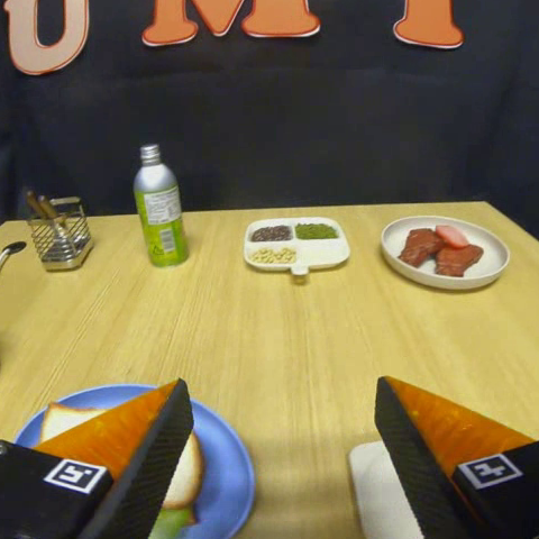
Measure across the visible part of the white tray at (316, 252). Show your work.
Physical span ≈ 16.5 cm
Opposite edges: (243, 248), (347, 244)
Span in the image = sqrt((347 - 243)^2 + (248 - 244)^2) = 104 px
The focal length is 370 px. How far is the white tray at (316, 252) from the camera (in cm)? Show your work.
Depth = focal length * physical span / span in the image = 370 * 16.5 / 104 = 58.7 cm
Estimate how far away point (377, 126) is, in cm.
71.4
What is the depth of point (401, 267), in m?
0.492
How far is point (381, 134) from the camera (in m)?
0.721
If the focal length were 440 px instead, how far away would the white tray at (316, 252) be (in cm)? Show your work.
Depth = focal length * physical span / span in the image = 440 * 16.5 / 104 = 69.8 cm
